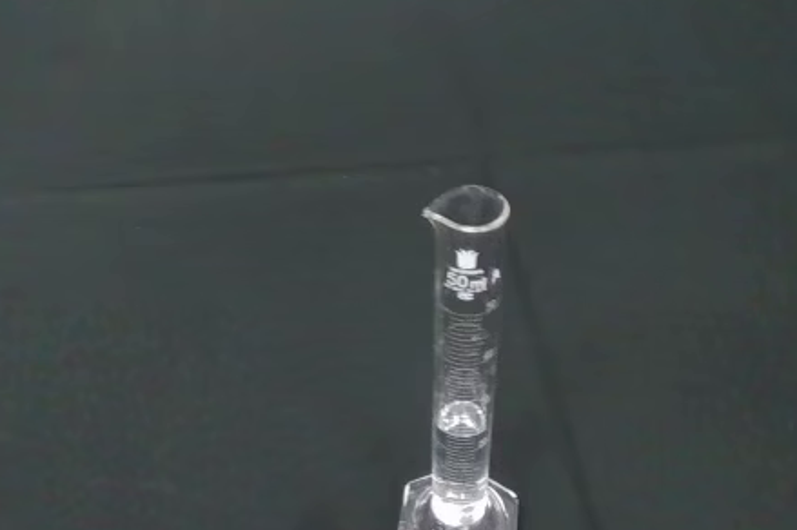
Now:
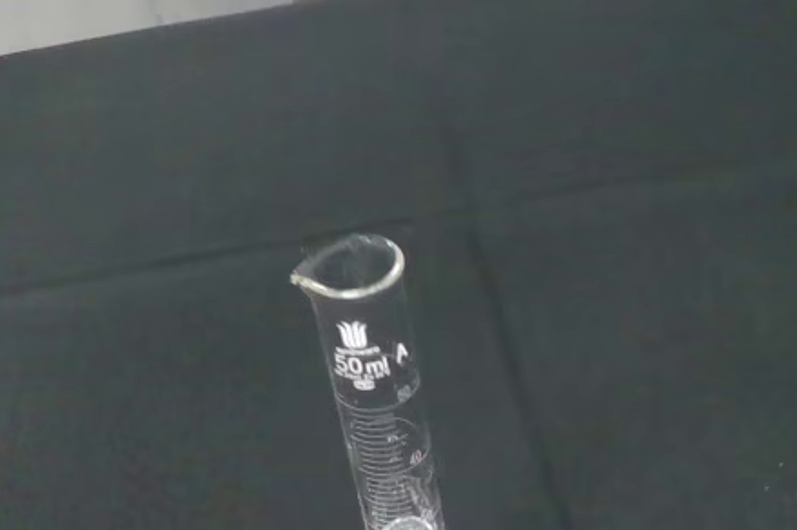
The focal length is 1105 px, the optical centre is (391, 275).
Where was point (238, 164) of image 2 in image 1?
[285, 93]
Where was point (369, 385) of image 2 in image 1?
[469, 297]
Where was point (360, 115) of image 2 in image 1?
[394, 60]
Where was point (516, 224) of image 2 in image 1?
[531, 174]
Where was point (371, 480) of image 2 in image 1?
[451, 367]
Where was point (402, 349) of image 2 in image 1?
[497, 273]
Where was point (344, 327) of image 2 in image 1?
[461, 253]
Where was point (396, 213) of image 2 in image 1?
[421, 154]
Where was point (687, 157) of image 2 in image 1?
[679, 131]
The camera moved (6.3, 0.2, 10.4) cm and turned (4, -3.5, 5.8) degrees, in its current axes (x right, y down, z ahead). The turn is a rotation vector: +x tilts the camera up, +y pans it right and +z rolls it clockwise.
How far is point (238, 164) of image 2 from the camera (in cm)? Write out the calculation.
In image 1: (285, 93)
Lens distortion: small
Without the rotation = (285, 93) rotated by (-4, 3.5, -5.8) degrees = (340, 180)
Disparity in x = 340 - 238 = 102 px
Pixels from centre = 340 - 391 = -51 px
Depth = (focal length * move right - pixels from centre * move ahead) / disparity = (1105 * 6.3 - (-51) * 10.4) / 102 = (6961.5 - (-530.4)) / 102 = 7491.9 / 102 = 73.5 cm
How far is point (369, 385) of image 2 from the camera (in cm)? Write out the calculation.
In image 1: (469, 297)
Lens distortion: small
Without the rotation = (469, 297) rotated by (-4, 3.5, -5.8) degrees = (543, 363)
Disparity in x = 543 - 369 = 174 px
Pixels from centre = 543 - 391 = 152 px
Depth = (focal length * move right - pixels from centre * move ahead) / disparity = (1105 * 6.3 - 152 * 10.4) / 174 = (6961.5 - 1580.8) / 174 = 5380.7 / 174 = 30.9 cm
